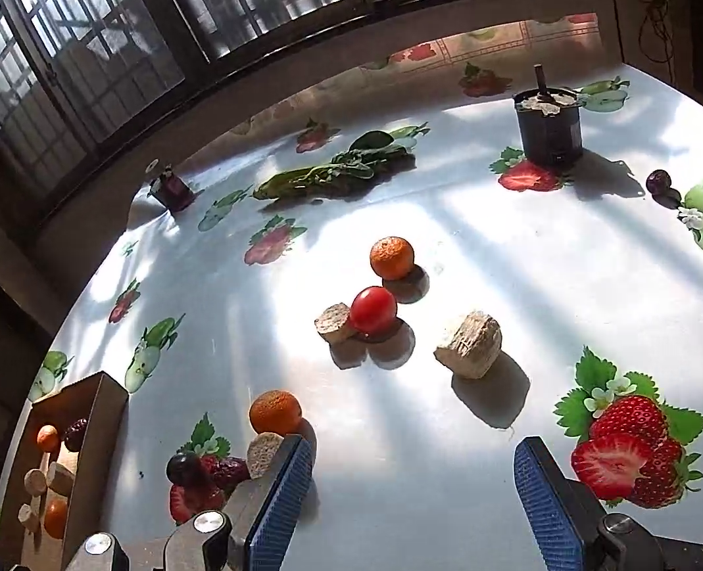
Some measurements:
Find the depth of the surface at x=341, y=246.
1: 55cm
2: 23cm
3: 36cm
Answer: 3
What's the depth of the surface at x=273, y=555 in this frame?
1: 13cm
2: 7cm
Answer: 2
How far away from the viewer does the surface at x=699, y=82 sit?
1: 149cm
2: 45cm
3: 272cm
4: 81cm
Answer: 4
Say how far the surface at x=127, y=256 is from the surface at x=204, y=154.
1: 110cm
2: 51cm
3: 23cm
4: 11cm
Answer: 3
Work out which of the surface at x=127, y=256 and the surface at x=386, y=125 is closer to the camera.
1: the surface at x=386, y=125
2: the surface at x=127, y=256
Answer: 1
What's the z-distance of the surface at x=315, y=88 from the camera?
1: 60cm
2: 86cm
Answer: 1
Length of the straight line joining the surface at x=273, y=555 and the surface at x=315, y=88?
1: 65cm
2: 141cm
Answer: 1
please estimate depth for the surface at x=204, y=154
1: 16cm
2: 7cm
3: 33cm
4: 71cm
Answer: 4
